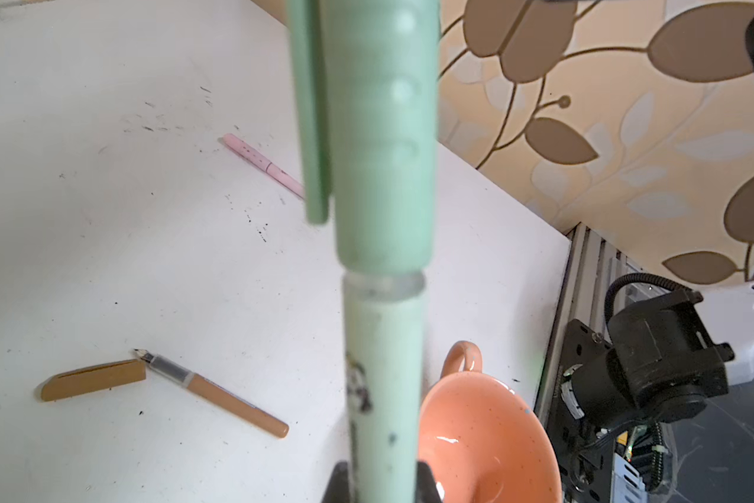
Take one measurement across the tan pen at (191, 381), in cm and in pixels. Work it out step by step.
Real size ≈ 12.7 cm
Opposite edges: (134, 351), (287, 432)
Apparent size = √((287 − 134)² + (432 − 351)²) = 173 px
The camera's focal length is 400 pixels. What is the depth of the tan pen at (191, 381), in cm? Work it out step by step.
Depth = focal length × real size / apparent size = 400 × 12.7 / 173 = 29.4 cm
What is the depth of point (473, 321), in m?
0.442
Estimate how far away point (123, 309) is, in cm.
30.9
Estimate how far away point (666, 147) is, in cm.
54.8
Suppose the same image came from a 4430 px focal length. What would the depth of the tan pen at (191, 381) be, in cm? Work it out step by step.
Depth = focal length × real size / apparent size = 4430 × 12.7 / 173 = 325.2 cm
